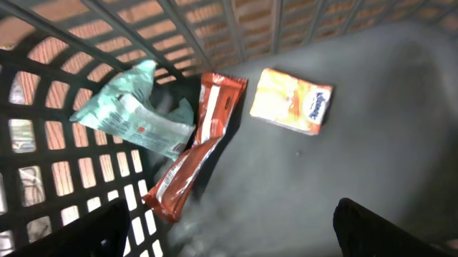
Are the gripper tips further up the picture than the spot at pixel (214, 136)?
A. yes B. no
B.
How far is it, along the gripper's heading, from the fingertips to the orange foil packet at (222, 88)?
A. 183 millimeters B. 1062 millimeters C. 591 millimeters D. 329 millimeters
A.
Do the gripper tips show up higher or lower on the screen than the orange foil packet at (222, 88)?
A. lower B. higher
A.
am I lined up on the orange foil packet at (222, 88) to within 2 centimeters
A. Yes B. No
A.
